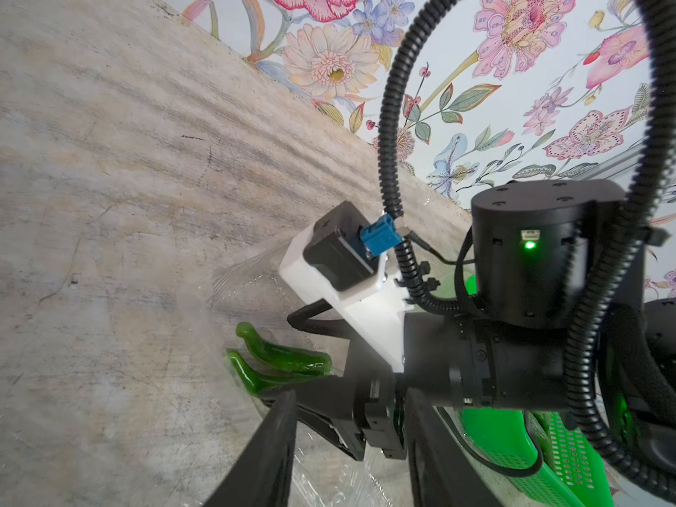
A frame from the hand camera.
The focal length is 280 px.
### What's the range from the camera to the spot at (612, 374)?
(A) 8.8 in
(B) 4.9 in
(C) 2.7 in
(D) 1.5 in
B

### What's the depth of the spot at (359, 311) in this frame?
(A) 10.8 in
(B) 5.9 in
B

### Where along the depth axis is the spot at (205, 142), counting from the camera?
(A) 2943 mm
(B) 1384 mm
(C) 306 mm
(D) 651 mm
C

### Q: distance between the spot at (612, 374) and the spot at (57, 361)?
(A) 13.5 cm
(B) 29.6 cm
B

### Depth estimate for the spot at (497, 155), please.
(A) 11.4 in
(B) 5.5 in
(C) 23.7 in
C

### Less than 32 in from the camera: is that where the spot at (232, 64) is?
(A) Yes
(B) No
A

